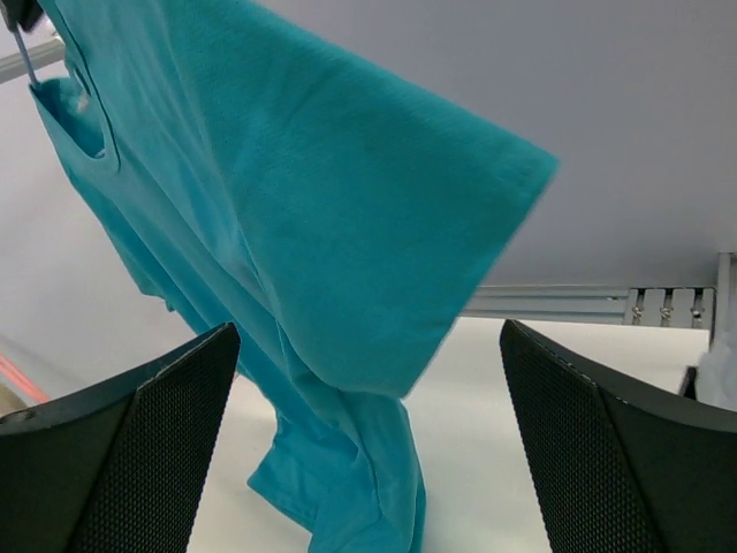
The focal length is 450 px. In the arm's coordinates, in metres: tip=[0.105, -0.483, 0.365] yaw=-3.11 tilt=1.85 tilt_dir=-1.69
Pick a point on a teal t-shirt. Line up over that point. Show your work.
Teal t-shirt: at (280, 189)
Going straight down, the gripper lands: below the image
Error right in the image ≈ -0.015 m
Error up in the image ≈ 0.050 m
Image right, in the arm's axes = (cos(yaw), sin(yaw)) = (cos(-3.11), sin(-3.11)) = (-1.000, -0.032)
Image up, in the arm's axes = (-sin(yaw), cos(yaw)) = (0.032, -1.000)
Move = error right × image right + error up × image up = -0.015 × (-1.000, -0.032) + 0.050 × (0.032, -1.000) = (0.017, -0.050) m
New position = tip + move = (0.105, -0.483) + (0.017, -0.050) = (0.122, -0.533) m
Length of the move = √(0.017² + (-0.050)²) = 0.053 m
Lined up before the move (within 0.02 m)? 0.053 ≥ 0.02, so no
